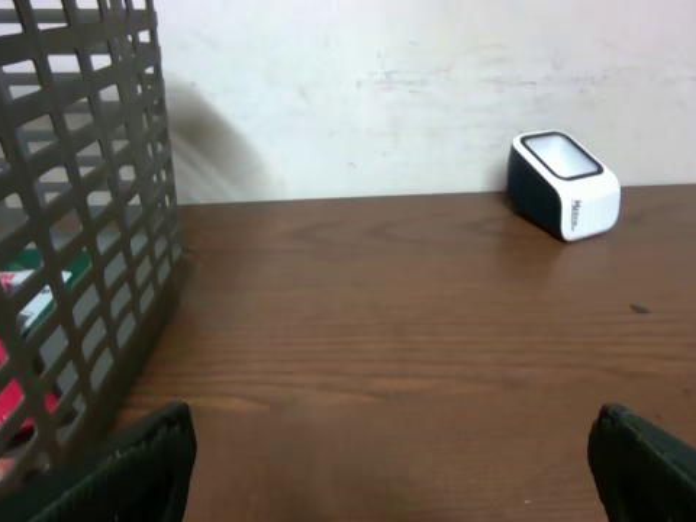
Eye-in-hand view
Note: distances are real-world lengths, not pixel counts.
[request] How distant is the spot at x=461, y=284 from the spot at x=615, y=332?
[reply] 13.5cm
[request] Is the spot at x=461, y=284 farther from the camera than the spot at x=3, y=94? Reply YES or NO.
[reply] YES
[request] Pick the farther one: the spot at x=229, y=36 or the spot at x=495, y=183.
[reply] the spot at x=495, y=183
[request] Which object, the spot at x=615, y=332 or the spot at x=168, y=25, has more distance to the camera?
[reply] the spot at x=168, y=25
[request] Looking at this photo, what's the depth of the spot at x=543, y=144?
[reply] 52.2cm
